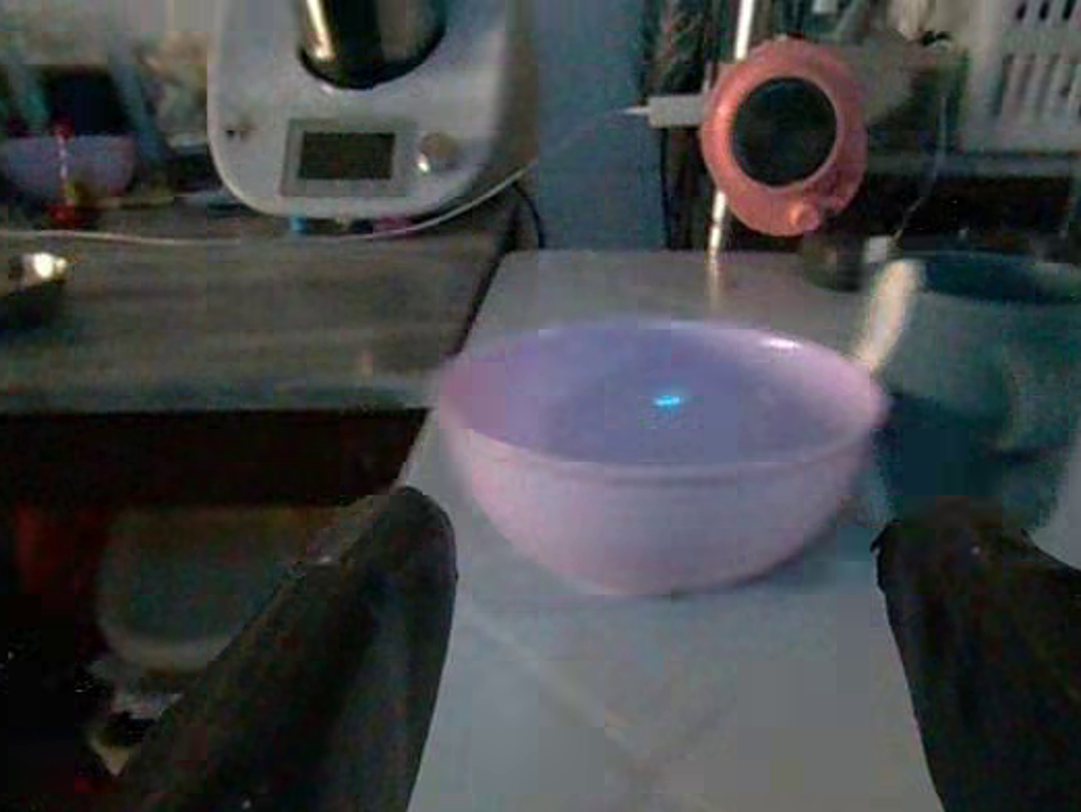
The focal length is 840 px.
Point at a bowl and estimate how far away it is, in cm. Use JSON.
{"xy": [736, 479], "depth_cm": 20.8}
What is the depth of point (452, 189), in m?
0.736
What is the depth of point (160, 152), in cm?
89.3
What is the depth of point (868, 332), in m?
0.276
